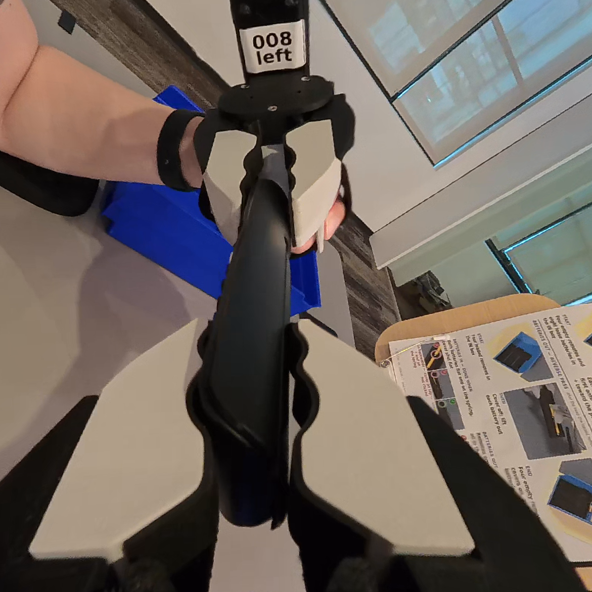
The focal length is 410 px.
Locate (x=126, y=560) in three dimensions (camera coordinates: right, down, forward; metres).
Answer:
(-0.026, 0.041, 0.055)

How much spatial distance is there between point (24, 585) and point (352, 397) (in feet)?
0.23

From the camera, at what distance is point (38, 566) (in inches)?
2.05

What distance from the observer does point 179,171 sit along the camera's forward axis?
357 mm

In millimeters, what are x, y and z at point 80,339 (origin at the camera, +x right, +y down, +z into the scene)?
(-214, 48, 375)

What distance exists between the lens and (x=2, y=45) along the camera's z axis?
0.33 meters

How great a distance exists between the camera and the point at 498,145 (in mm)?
3469

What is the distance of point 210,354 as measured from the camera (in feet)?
0.33

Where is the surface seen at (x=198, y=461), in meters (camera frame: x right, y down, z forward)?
(-0.019, 0.033, 0.073)

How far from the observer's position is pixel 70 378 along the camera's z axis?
346 mm

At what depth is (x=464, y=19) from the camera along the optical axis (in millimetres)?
2880

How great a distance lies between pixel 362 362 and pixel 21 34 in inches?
15.89

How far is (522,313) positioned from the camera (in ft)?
1.86

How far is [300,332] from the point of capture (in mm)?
120
